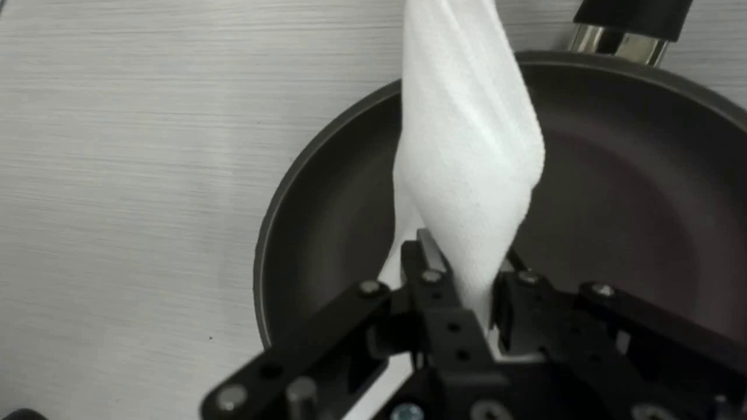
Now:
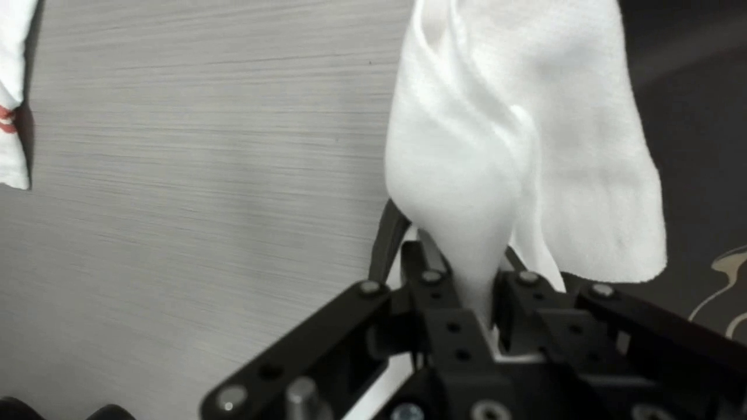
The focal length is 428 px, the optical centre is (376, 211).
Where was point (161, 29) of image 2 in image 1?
[100, 80]
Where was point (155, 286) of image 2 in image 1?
[80, 291]
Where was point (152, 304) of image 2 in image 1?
[75, 308]
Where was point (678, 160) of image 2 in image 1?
hidden
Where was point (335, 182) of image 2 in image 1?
[241, 203]
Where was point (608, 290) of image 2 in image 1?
on the gripper
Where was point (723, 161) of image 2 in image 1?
hidden
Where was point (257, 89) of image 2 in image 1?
[180, 132]
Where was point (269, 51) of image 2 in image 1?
[190, 105]
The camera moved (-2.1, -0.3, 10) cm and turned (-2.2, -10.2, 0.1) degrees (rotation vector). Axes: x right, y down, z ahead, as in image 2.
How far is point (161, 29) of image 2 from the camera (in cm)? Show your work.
Same point in image 1: (100, 80)
Lens distortion: small
With the camera's turn undone = (100, 80) rotated by (2.2, 10.2, -0.1) degrees = (195, 75)
Shift in y = 75 - 29 = 46 px
Pixels from centre = 75 - 211 = -136 px
Depth = (focal length * move down - pixels from centre * move ahead) / shift = (428 * (-0.3) - (-136) * 10) / 46 = (-128.4 - (-1360)) / 46 = 1231.6 / 46 = 26.8 cm
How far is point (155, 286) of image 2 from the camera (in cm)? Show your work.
Same point in image 1: (80, 291)
Lens distortion: small
With the camera's turn undone = (80, 291) rotated by (2.2, 10.2, -0.1) degrees = (183, 268)
Shift in x = 183 - 155 = 28 px
Pixels from centre = 183 - 376 = -193 px
Depth = (focal length * move right - pixels from centre * move ahead) / shift = (428 * (-2.1) - (-193) * 10) / 28 = (-898.8 - (-1930)) / 28 = 1031.2 / 28 = 36.8 cm
